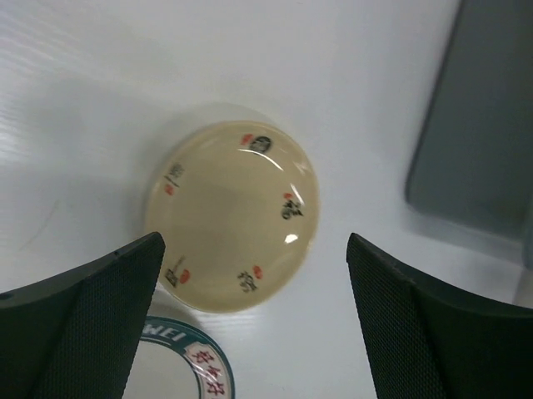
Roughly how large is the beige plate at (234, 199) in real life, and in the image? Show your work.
Physical span ≈ 15.0 cm
Opposite edges: (193, 307), (269, 126)
Span in the image = √((269 − 193)² + (307 − 126)²) = 196 px
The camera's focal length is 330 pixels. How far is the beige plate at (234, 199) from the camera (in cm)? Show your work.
Distance = focal length × physical span / span in the image = 330 × 15.0 / 196 = 25.3 cm
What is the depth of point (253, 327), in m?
0.30
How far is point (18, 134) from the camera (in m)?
0.18
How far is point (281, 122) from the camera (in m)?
0.27
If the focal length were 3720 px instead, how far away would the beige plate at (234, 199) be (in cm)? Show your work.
Distance = focal length × physical span / span in the image = 3720 × 15.0 / 196 = 284.7 cm
